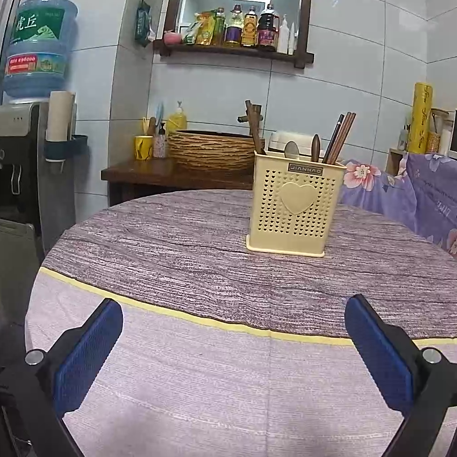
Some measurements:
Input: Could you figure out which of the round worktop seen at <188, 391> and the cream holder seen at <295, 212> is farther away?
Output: the cream holder
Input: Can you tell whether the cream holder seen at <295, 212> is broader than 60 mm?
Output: yes
